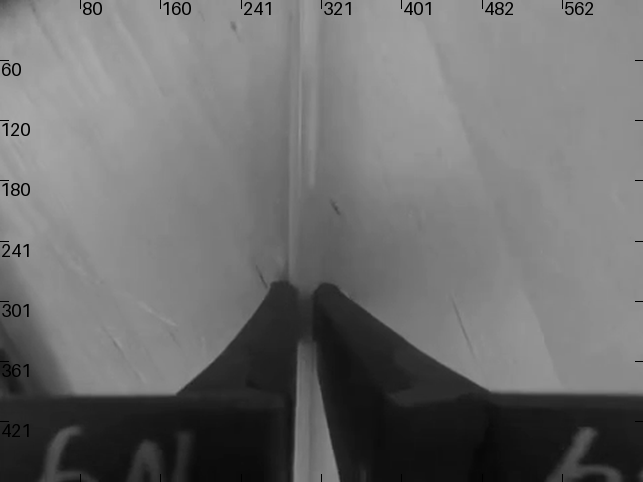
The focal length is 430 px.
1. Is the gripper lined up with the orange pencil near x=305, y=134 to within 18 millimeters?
Nope.
